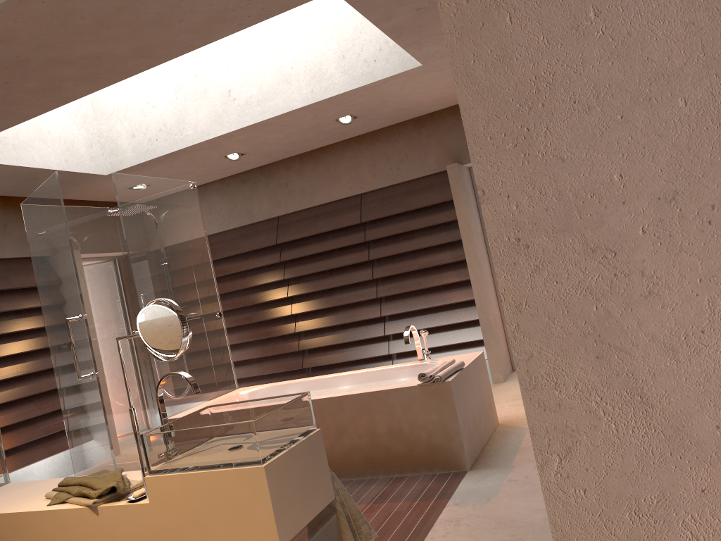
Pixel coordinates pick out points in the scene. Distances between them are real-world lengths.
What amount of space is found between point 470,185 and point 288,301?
2.24 metres

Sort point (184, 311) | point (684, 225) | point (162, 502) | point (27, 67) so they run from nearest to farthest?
1. point (684, 225)
2. point (162, 502)
3. point (27, 67)
4. point (184, 311)

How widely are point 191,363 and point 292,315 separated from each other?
2.14 m

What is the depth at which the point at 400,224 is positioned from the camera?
19.8 feet

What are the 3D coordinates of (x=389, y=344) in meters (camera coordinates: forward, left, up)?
(6.16, -0.29, -0.73)

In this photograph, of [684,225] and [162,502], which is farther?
[162,502]

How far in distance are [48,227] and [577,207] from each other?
4.01 meters

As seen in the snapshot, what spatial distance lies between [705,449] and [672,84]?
526 millimetres

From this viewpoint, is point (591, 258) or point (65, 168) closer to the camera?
point (591, 258)

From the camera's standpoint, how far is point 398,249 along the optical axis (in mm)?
6032

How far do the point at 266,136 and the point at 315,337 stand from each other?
2212 mm

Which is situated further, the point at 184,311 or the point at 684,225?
the point at 184,311

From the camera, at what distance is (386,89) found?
4662 millimetres

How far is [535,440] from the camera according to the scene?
99 cm

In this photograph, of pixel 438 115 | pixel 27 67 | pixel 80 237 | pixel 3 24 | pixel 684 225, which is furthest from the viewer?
pixel 438 115

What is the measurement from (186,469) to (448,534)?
4.37ft

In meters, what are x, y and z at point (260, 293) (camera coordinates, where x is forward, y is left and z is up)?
(6.70, 1.07, -0.25)

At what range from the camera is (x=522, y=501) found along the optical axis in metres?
2.83

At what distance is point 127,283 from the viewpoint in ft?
17.6

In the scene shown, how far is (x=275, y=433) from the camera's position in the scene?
5.90 feet

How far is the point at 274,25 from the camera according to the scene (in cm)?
471

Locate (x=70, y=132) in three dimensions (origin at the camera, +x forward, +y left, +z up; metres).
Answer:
(5.15, 2.40, 1.14)

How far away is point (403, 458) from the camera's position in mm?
3539
